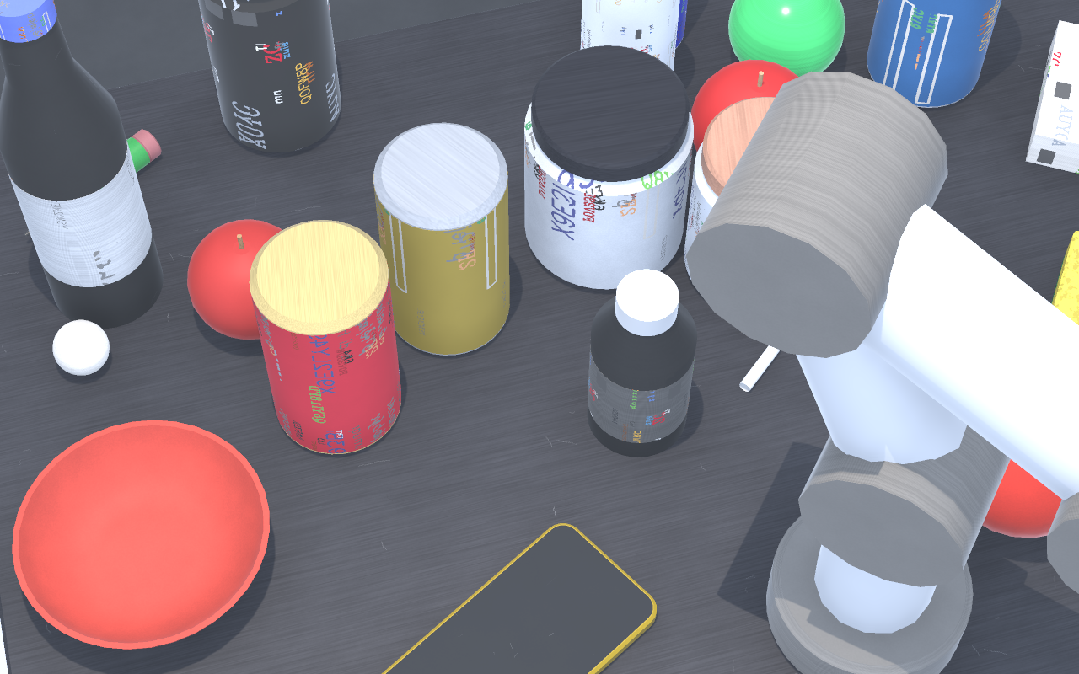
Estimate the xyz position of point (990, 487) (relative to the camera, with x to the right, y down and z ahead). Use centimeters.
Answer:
(18.9, 6.3, 82.4)

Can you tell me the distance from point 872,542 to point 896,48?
379 millimetres

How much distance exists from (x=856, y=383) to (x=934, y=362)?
0.155 ft

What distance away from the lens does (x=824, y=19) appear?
3.625ft

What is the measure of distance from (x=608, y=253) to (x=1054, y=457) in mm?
352

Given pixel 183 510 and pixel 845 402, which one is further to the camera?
pixel 183 510

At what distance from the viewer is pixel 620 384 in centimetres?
96.2

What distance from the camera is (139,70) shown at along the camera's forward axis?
1634mm

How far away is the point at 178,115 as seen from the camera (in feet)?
3.73

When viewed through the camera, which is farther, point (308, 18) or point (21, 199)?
point (308, 18)

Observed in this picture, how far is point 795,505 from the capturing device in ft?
3.29

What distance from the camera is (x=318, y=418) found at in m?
0.98

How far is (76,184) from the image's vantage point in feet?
3.13

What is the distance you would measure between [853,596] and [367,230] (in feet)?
1.16

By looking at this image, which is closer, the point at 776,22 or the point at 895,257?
the point at 895,257

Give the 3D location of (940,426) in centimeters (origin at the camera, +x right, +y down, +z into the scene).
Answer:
(16.2, 3.6, 79.7)

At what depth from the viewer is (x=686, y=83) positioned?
3.784 ft
